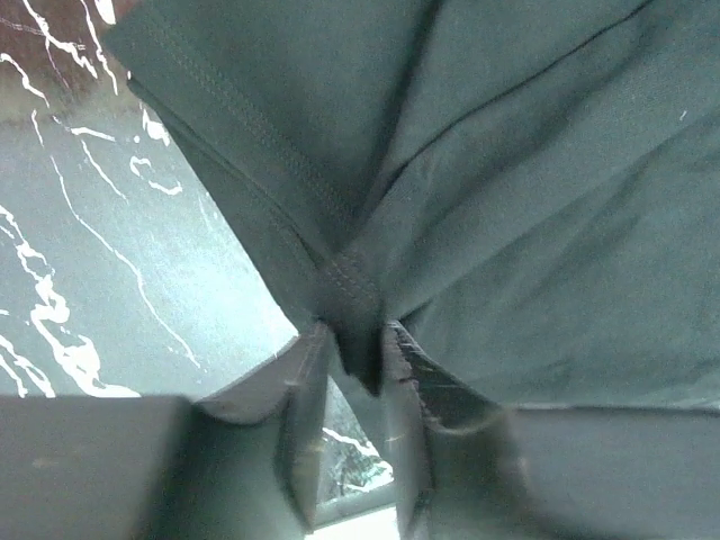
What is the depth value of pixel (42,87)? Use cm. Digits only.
17.2
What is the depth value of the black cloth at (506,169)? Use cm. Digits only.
15.9
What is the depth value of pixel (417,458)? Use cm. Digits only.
6.9
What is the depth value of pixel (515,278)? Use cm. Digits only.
19.3
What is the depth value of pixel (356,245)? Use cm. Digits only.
16.8
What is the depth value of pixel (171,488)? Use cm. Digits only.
3.6
